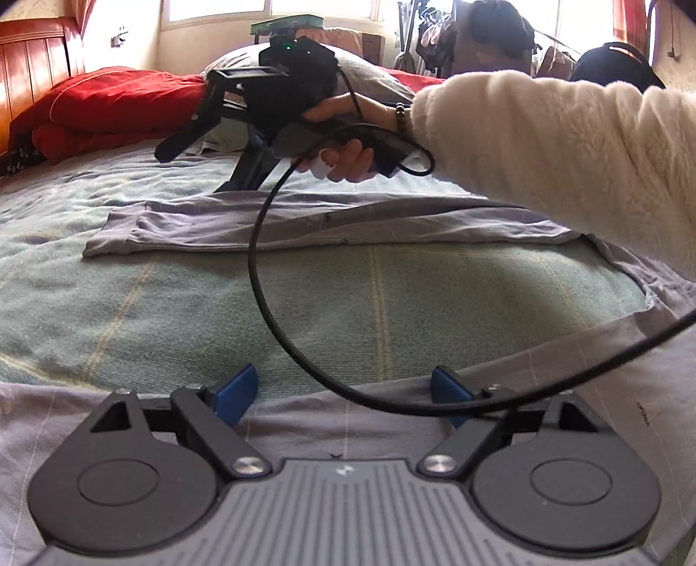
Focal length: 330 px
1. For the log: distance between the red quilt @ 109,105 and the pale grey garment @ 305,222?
64.3 centimetres.
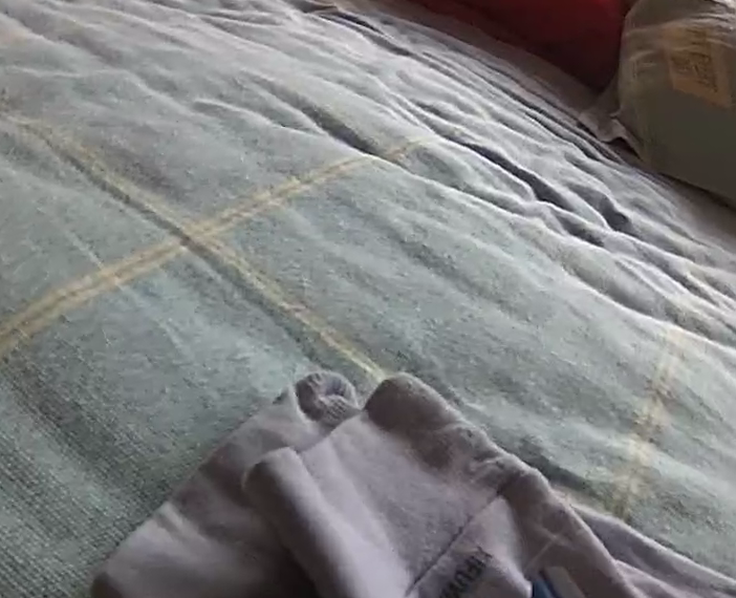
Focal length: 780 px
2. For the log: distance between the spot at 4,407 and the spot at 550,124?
46.9 centimetres.
